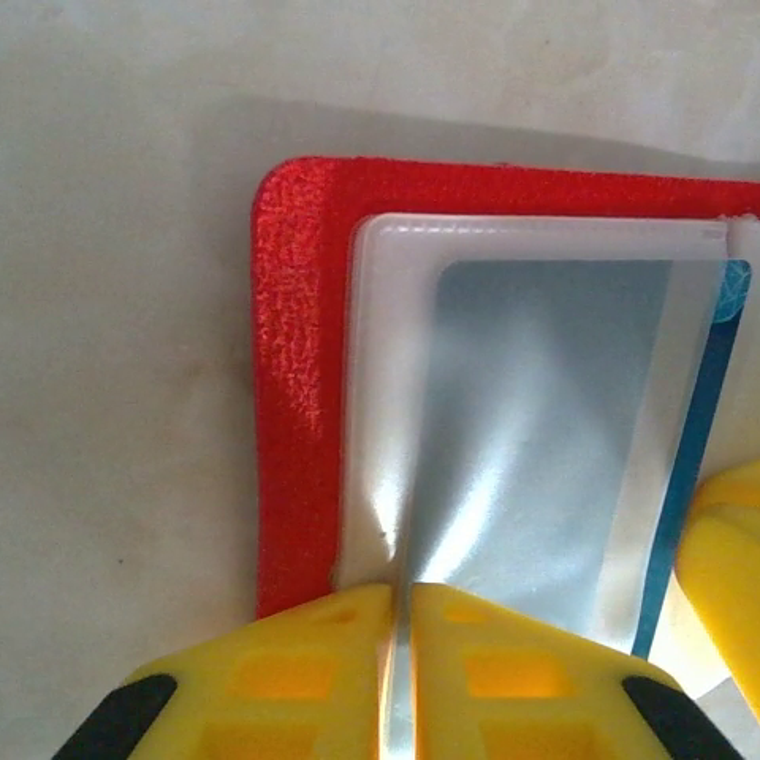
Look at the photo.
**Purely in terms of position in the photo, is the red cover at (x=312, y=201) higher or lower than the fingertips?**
Higher.

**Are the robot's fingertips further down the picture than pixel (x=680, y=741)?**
No.

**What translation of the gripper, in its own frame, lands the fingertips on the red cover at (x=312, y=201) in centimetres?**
1cm left, 6cm up, 0cm forward.

